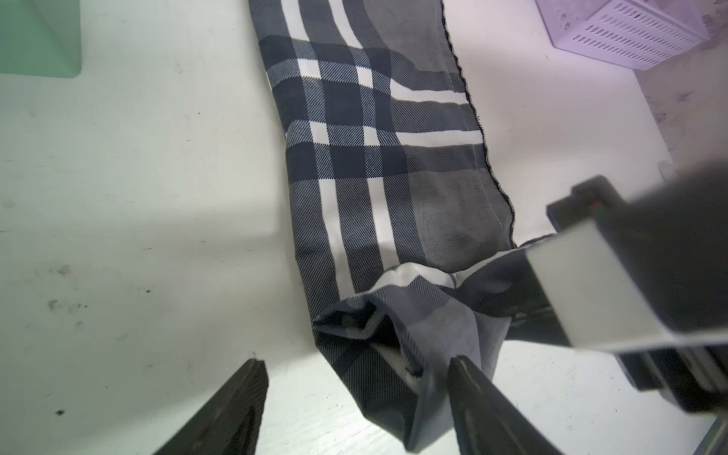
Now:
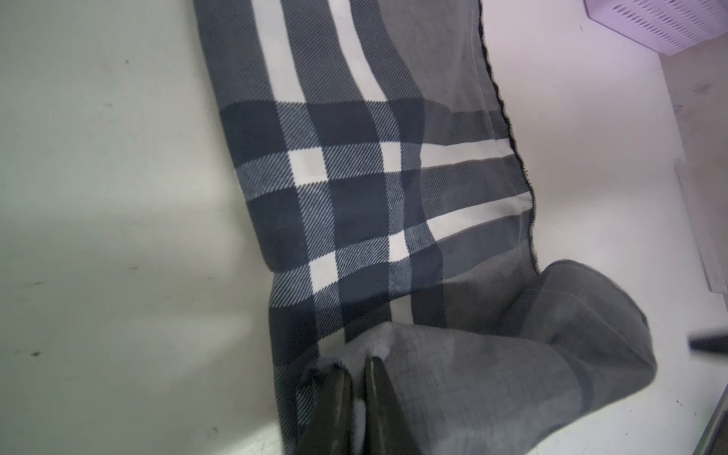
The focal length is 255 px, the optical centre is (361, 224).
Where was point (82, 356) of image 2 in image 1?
[173, 295]
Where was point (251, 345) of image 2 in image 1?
[277, 298]
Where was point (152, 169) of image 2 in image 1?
[214, 180]
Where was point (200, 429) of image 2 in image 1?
[244, 352]
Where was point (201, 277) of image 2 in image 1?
[244, 250]
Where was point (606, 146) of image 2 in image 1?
[579, 153]
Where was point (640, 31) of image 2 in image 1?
[606, 54]
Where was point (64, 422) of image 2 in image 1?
[163, 336]
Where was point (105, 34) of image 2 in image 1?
[187, 99]
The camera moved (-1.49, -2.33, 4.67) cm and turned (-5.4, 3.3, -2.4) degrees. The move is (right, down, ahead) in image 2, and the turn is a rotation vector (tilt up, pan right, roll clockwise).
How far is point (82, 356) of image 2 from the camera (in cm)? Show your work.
Same point in image 1: (173, 295)
Lens distortion: small, but non-square pixels can throw off triangulation
Estimated depth ≈ 8.6 cm
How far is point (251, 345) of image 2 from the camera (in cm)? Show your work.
Same point in image 1: (277, 298)
Lens distortion: small, but non-square pixels can throw off triangulation
Estimated depth ≈ 10.9 cm
